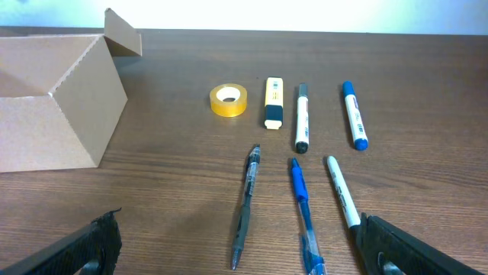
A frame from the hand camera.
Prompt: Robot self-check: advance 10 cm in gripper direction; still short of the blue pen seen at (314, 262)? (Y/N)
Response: N

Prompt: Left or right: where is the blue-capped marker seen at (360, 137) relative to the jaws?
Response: right

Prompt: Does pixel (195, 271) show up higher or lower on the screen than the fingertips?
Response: lower

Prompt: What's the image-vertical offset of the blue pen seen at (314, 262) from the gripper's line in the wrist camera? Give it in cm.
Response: 10.7 down

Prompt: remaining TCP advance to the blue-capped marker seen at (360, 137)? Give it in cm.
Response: 20.0

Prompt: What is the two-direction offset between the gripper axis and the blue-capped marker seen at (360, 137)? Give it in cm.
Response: 14.2 right / 5.4 down

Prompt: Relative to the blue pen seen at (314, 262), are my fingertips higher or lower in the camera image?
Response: higher

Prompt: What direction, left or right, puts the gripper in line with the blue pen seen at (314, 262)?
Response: right

